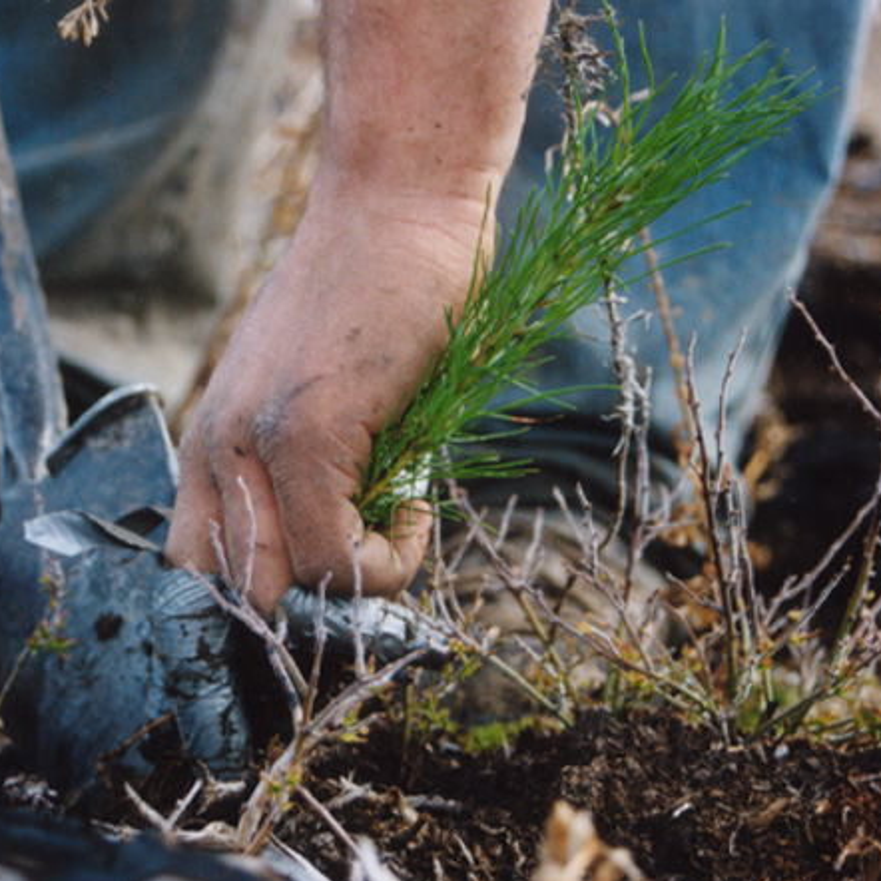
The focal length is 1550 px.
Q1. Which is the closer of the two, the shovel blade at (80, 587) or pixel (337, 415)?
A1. pixel (337, 415)

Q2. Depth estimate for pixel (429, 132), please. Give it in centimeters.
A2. 45.6 cm

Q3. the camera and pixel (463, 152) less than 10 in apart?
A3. no

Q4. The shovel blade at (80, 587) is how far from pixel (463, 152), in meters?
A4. 0.204 m

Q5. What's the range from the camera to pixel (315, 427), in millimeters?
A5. 443 mm

